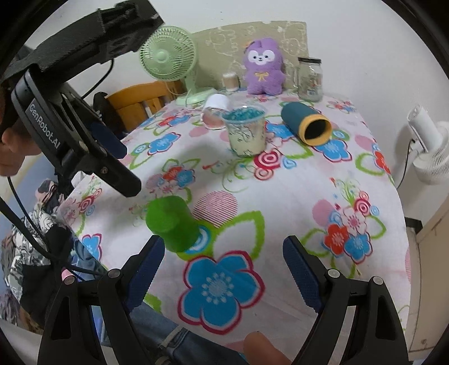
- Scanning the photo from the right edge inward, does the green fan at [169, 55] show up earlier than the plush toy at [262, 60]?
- No
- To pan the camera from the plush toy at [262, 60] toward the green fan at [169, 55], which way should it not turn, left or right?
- Right
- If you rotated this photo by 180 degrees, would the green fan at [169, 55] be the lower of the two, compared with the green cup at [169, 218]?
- Yes
